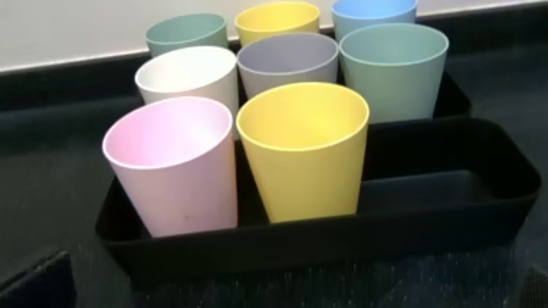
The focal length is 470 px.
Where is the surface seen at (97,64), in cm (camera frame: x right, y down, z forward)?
(-18.1, -9.3, 47.4)

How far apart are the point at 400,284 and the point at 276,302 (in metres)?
0.07

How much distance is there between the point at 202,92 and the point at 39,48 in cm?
25.5

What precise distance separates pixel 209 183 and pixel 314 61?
5.58 inches

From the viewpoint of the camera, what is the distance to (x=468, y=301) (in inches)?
9.92

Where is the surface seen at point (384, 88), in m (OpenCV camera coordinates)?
(0.075, -0.044, 0.314)

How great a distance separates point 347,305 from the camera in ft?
0.85

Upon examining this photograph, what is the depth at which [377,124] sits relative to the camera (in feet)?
1.04

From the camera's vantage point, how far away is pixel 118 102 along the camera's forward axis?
49.1 cm

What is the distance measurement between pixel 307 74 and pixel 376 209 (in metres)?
0.10

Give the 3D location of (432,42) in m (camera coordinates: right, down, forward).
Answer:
(0.112, -0.079, 0.329)

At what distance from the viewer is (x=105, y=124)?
45.7cm

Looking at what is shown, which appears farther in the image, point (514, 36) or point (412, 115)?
point (514, 36)

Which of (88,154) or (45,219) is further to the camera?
(88,154)

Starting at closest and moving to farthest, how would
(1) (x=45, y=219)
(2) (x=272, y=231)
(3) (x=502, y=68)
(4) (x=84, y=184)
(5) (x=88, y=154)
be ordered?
(2) (x=272, y=231) < (1) (x=45, y=219) < (4) (x=84, y=184) < (5) (x=88, y=154) < (3) (x=502, y=68)

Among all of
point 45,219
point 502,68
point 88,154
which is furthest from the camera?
point 502,68

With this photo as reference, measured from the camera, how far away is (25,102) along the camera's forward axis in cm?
49.5

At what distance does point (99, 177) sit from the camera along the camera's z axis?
0.39 metres

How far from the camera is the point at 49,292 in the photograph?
98mm

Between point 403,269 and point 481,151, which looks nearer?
point 403,269

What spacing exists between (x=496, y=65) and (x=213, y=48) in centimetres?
29.0

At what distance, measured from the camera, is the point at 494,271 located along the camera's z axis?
10.47 inches

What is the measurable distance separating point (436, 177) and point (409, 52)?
96 mm
